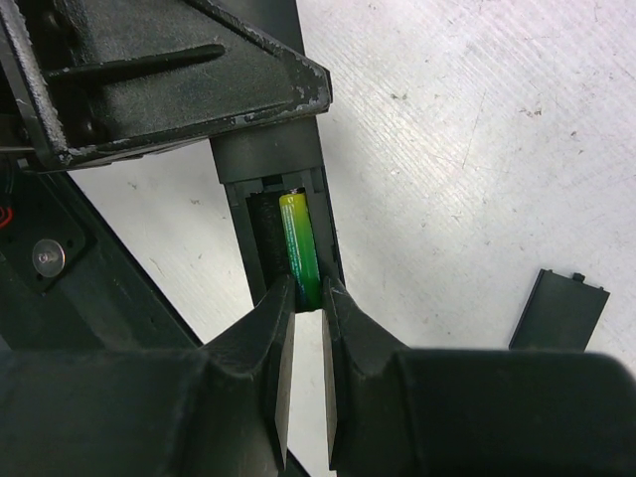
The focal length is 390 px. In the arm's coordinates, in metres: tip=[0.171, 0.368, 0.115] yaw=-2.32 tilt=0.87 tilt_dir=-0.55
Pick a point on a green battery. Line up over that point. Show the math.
Green battery: pixel (296, 224)
Where the gripper would land: (308, 286)
Error right in the picture ≈ -0.002 m
Error up in the picture ≈ 0.023 m
Picture right, in the arm's axes = (cos(yaw), sin(yaw)) = (cos(-2.32), sin(-2.32)) = (-0.681, -0.732)
Picture up, in the arm's axes = (-sin(yaw), cos(yaw)) = (0.732, -0.681)
Move = error right · picture right + error up · picture up = -0.002 · (-0.681, -0.732) + 0.023 · (0.732, -0.681) = (0.018, -0.014) m
Goal = tip + move = (0.171, 0.368) + (0.018, -0.014) = (0.189, 0.354) m
Distance to move = √(0.018² + (-0.014)²) = 0.023 m
Already lined up (within 0.02 m)? 0.023 ≥ 0.02, so no
